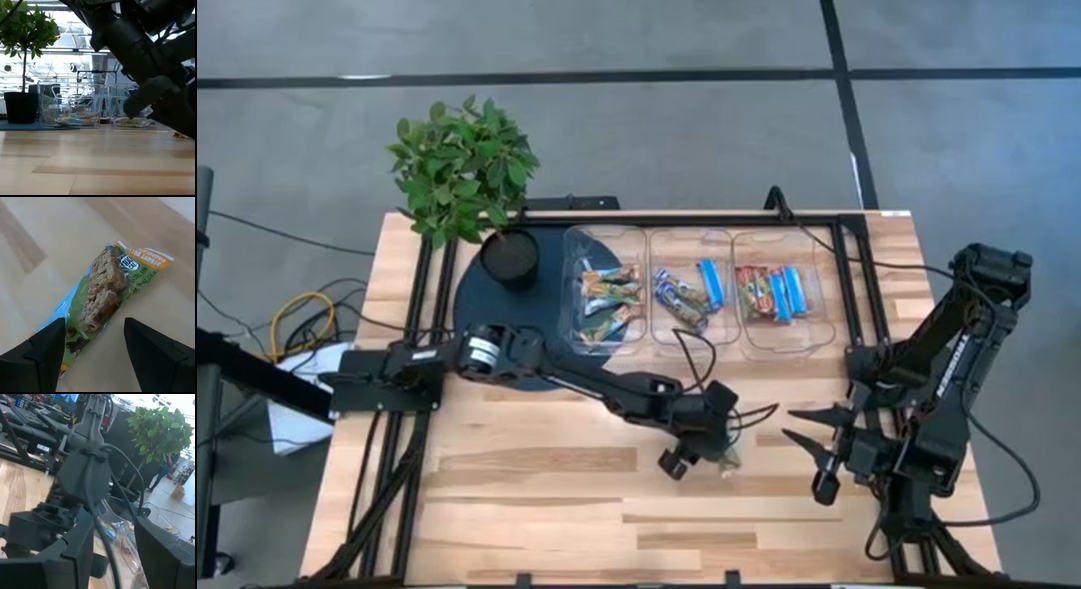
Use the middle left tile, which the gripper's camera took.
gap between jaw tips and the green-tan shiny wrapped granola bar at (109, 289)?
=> Approx. 2.7 centimetres.
